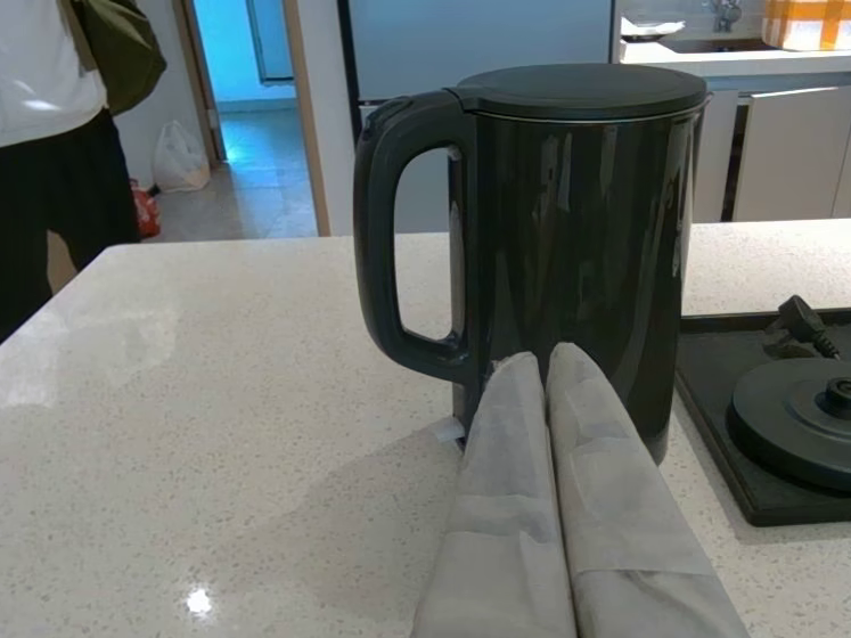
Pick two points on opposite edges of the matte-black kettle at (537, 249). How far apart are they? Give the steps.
Physical size ≈ 17.2 cm
Opposite edges: (355, 228), (683, 266)
Size in the image = √((683 - 355)² + (266 - 228)²) = 330 px
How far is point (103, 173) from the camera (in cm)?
159.0
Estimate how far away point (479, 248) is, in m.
0.40
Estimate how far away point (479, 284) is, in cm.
40.7
